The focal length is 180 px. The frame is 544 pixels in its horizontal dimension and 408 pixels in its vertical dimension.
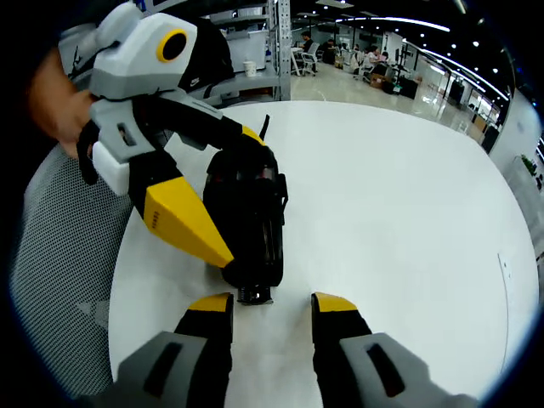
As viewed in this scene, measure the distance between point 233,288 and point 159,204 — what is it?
0.340 ft

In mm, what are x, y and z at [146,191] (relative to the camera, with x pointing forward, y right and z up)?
(61, -54, 8)

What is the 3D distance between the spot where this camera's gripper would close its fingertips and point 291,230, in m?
0.063

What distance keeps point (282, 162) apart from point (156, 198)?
0.612 ft

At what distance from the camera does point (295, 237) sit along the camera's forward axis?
0.166 meters

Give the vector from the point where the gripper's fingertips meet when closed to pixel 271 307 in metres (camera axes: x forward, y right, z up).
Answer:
(0.004, -0.007, -0.016)

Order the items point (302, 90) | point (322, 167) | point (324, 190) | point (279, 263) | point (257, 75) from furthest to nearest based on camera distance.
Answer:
1. point (302, 90)
2. point (257, 75)
3. point (322, 167)
4. point (324, 190)
5. point (279, 263)

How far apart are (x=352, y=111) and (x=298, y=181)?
0.272m

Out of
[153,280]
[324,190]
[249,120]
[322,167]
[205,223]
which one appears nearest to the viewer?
[205,223]

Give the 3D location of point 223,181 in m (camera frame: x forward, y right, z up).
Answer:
(0.087, -0.026, 0.015)

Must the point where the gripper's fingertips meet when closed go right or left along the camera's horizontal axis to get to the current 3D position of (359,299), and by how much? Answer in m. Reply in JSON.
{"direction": "right", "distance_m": 0.068}

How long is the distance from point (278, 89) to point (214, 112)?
0.848 m

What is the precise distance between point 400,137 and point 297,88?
3.132m

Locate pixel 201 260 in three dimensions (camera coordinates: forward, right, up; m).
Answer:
(0.154, -0.070, -0.047)

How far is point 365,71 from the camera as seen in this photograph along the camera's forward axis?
3.096m

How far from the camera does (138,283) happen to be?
5.38 inches

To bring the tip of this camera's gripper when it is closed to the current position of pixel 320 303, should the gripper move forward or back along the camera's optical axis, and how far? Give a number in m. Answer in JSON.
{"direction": "back", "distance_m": 0.031}

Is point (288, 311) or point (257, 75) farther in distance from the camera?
point (257, 75)

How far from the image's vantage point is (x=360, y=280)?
13.8 centimetres

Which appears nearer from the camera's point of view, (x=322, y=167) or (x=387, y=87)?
(x=322, y=167)

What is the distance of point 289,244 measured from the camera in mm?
162

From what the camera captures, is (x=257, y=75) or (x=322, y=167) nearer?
(x=322, y=167)

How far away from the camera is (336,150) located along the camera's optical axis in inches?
9.63

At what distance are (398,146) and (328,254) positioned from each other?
259 millimetres

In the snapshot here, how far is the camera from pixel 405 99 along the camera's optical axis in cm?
282.2

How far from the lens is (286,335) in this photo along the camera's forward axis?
11.5 centimetres

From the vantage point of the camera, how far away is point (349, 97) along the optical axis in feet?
8.042
